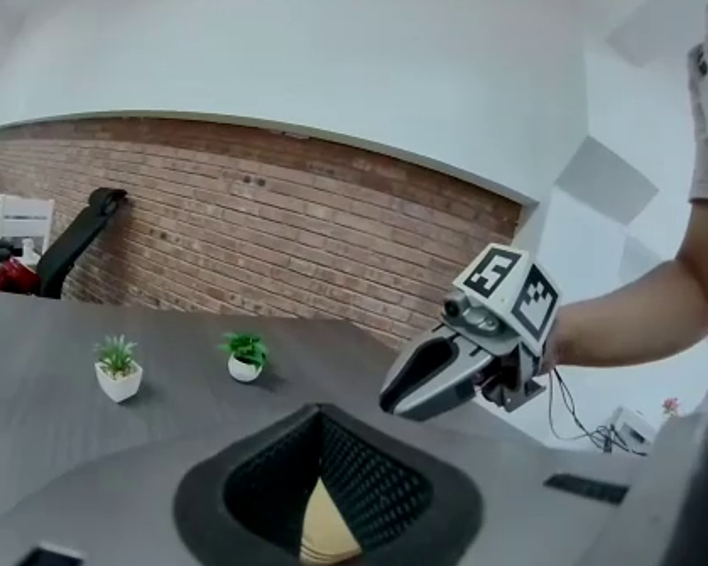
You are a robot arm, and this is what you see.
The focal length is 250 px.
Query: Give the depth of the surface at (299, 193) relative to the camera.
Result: approx. 100.0 cm
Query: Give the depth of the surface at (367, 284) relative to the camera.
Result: approx. 104.0 cm
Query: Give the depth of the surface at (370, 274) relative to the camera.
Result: approx. 103.4 cm
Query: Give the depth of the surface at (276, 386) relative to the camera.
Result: approx. 45.8 cm
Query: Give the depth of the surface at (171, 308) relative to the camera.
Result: approx. 108.8 cm
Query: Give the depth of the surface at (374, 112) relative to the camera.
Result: approx. 81.9 cm
